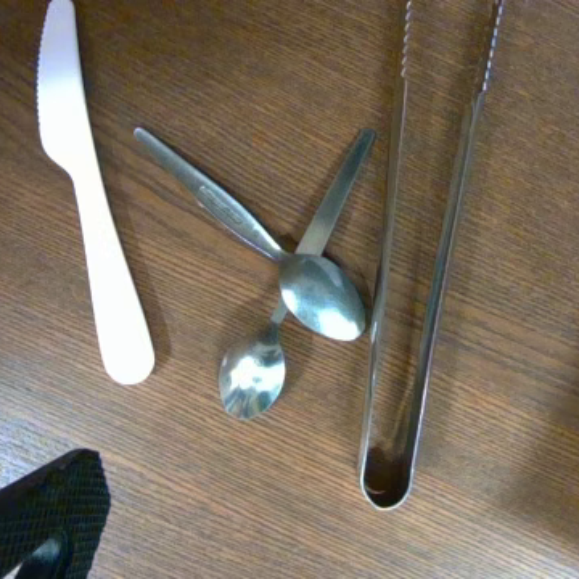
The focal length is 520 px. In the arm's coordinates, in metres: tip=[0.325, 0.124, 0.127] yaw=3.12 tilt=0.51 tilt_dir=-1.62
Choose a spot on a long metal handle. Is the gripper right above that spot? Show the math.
Long metal handle: pixel (214, 198)
Going straight down, the gripper lands at: (349, 384)
Gap right in the picture ≈ -0.061 m
Gap up in the picture ≈ 0.082 m
Picture right, in the arm's axes = (cos(yaw), sin(yaw)) = (cos(3.12), sin(3.12)) = (-1.000, 0.022)
Picture up, in the arm's axes = (-sin(yaw), cos(yaw)) = (-0.022, -1.000)
Move = gap right × picture right + gap up × picture up = -0.061 × (-1.000, 0.022) + 0.082 × (-0.022, -1.000) = (0.059, -0.083) m
Target = tip + move = (0.325, 0.124) + (0.059, -0.083) = (0.384, 0.041) m
Length of the move = √(0.059² + (-0.083)²) = 0.102 m
Lined up (within 0.02 m)? 0.102 ≥ 0.02, so no
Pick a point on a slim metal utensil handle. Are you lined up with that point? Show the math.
Slim metal utensil handle: pixel (390, 497)
Going straight down, the gripper lands at: (349, 384)
Gap right in the picture ≈ 0.019 m
Gap up in the picture ≈ -0.050 m
Picture right, in the arm's axes = (cos(yaw), sin(yaw)) = (cos(3.12), sin(3.12)) = (-1.000, 0.022)
Picture up, in the arm's axes = (-sin(yaw), cos(yaw)) = (-0.022, -1.000)
Move = gap right × picture right + gap up × picture up = 0.019 × (-1.000, 0.022) + (-0.050) × (-0.022, -1.000) = (-0.018, 0.050) m
Target = tip + move = (0.325, 0.124) + (-0.018, 0.050) = (0.307, 0.174) m
Length of the move = √((-0.018)² + 0.050²) = 0.053 m
Lined up (within 0.02 m)? 0.053 ≥ 0.02, so no
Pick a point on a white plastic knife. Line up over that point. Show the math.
White plastic knife: pixel (124, 340)
Going straight down, the gripper lands at: (349, 384)
Gap right in the picture ≈ -0.096 m
Gap up in the picture ≈ 0.019 m
Picture right, in the arm's axes = (cos(yaw), sin(yaw)) = (cos(3.12), sin(3.12)) = (-1.000, 0.022)
Picture up, in the arm's axes = (-sin(yaw), cos(yaw)) = (-0.022, -1.000)
Move = gap right × picture right + gap up × picture up = -0.096 × (-1.000, 0.022) + 0.019 × (-0.022, -1.000) = (0.096, -0.021) m
Target = tip + move = (0.325, 0.124) + (0.096, -0.021) = (0.421, 0.103) m
Length of the move = √(0.096² + (-0.021)²) = 0.098 m
Lined up to begin with (within 0.02 m)? 0.098 ≥ 0.02, so no
